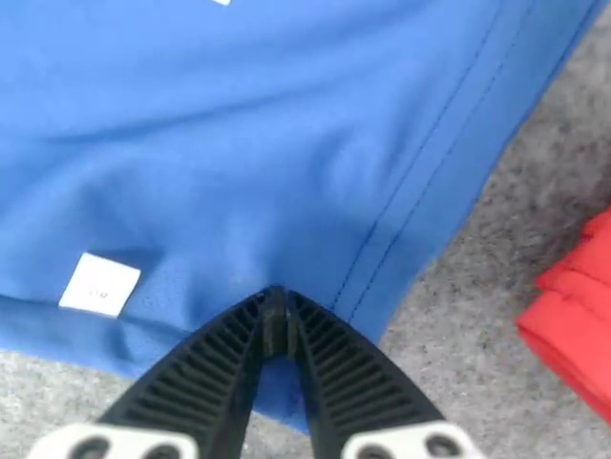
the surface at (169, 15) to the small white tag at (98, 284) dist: 74 millimeters
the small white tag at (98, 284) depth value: 122 millimeters
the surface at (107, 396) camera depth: 141 millimeters
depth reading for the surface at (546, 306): 97 millimeters
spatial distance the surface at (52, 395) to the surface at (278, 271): 88 millimeters
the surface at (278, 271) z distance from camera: 122 millimeters
